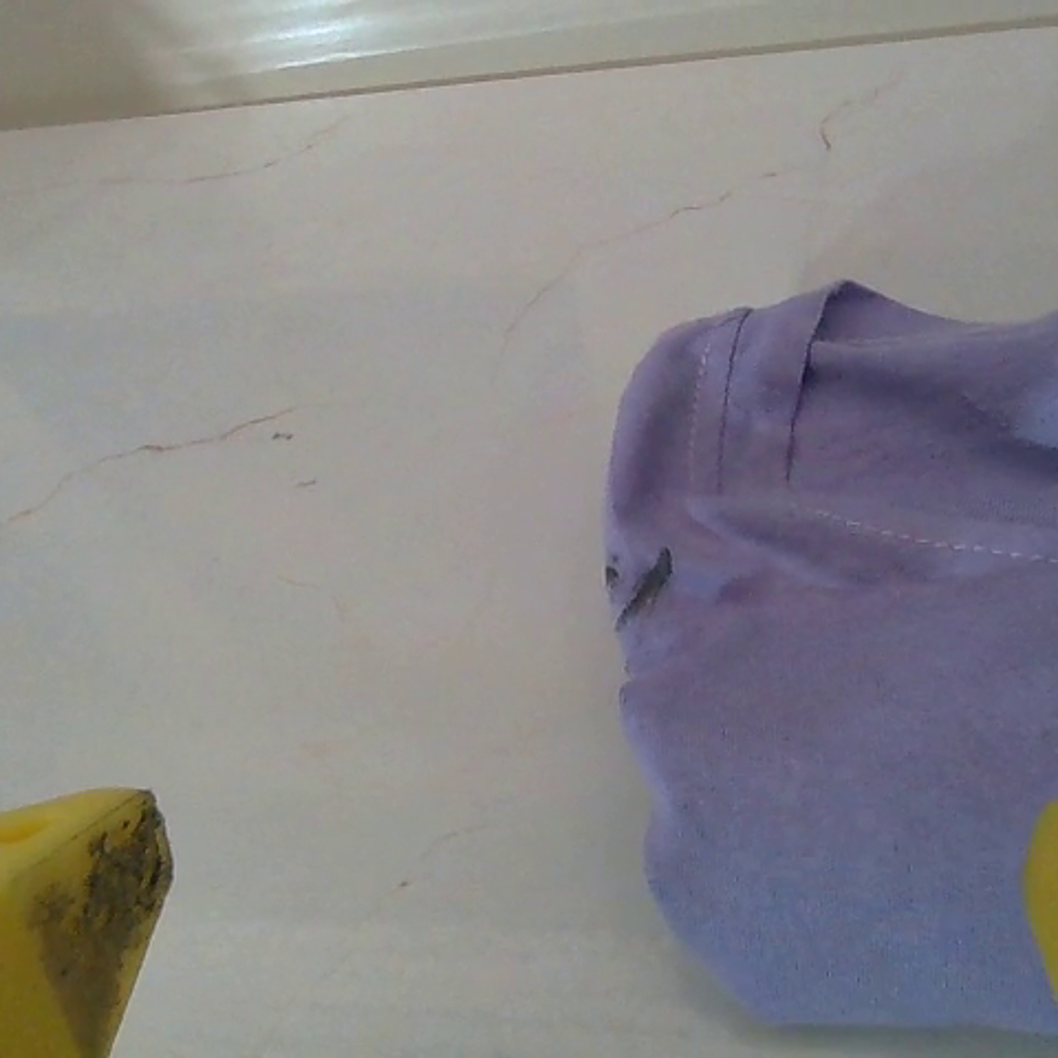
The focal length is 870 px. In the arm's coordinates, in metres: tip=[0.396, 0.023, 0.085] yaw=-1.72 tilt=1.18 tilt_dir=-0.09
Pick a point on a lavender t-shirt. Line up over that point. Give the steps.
Lavender t-shirt: pixel (940, 728)
Going straight down, the gripper lands at: (650, 993)
Gap right in the image ~ 0.047 m
Gap up in the image ~ 0.023 m
Image right, in the arm's axes = (cos(yaw), sin(yaw)) = (cos(-1.72), sin(-1.72)) = (-0.149, -0.989)
Image up, in the arm's axes = (-sin(yaw), cos(yaw)) = (0.989, -0.149)
Move = gap right * image right + gap up * image up = 0.047 * (-0.149, -0.989) + 0.023 * (0.989, -0.149) = (0.016, -0.050) m
Goal = tip + move = (0.396, 0.023) + (0.016, -0.050) = (0.412, -0.027) m
Distance to move = sqrt(0.016**2 + (-0.050)**2) = 0.052 m
Already lined up (within 0.02 m)? 0.052 >= 0.02, so no
